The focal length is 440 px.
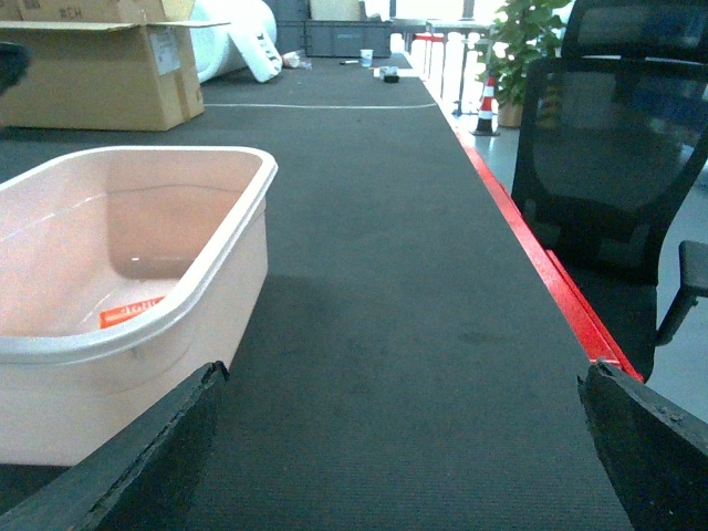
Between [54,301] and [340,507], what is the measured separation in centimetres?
34.9

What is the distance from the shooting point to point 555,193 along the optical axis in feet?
4.338

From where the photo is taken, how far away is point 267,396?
1.255 ft

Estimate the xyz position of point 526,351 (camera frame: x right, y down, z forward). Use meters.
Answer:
(0.162, 0.075, 0.436)

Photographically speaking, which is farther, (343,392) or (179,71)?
(179,71)

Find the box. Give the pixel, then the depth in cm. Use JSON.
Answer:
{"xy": [133, 387], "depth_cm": 25.2}

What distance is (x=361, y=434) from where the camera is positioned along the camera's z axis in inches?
13.84

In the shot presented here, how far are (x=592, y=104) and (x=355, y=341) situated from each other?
110.6cm

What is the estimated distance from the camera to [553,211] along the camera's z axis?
1345mm

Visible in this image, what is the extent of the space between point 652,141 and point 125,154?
1208 millimetres

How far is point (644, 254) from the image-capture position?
123.2cm

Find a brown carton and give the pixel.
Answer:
[100, 66]

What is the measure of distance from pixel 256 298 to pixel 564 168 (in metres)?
1.120

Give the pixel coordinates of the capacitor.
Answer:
[133,311]

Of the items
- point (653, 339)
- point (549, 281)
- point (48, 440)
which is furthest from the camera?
point (653, 339)

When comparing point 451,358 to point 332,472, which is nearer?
point 332,472

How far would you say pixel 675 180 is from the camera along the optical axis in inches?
44.08

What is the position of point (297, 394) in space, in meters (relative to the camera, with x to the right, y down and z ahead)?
(-0.055, 0.103, 0.385)

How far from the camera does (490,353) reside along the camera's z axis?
1.417ft

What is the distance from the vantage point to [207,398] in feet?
0.314

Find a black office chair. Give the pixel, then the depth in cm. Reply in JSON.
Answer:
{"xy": [620, 166], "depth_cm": 119.1}
